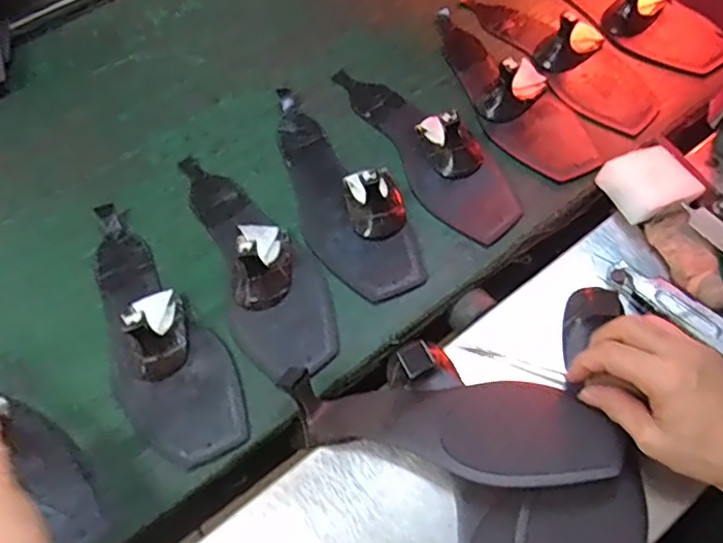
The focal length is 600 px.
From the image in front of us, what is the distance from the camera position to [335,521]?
42.0 centimetres

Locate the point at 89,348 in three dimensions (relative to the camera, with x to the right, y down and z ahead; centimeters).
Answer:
(-22.0, 6.3, 54.3)

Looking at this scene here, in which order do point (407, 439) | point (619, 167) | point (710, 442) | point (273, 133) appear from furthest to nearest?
1. point (273, 133)
2. point (619, 167)
3. point (407, 439)
4. point (710, 442)

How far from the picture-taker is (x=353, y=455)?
439 millimetres

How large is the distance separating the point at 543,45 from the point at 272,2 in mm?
329

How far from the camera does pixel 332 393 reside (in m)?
0.487

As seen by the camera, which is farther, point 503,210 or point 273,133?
point 273,133

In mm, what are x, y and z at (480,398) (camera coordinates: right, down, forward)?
(87, 93, 429)

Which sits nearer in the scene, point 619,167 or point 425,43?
point 619,167

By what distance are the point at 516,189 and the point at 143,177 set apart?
359mm

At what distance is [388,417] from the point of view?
43.1cm

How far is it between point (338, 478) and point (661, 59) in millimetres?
517

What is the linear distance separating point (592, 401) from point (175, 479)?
311 millimetres

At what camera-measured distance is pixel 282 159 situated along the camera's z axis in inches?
23.69

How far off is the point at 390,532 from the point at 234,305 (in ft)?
0.758

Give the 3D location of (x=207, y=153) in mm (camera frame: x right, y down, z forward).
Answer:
(-147, -117, 623)

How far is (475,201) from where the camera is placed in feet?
1.784

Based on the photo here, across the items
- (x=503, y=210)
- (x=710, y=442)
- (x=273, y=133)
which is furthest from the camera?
(x=273, y=133)

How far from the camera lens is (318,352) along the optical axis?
1.632 feet

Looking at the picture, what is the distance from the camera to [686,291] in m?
0.430

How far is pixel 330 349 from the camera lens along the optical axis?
0.499m

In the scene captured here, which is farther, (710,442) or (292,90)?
(292,90)

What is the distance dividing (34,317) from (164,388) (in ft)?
0.475
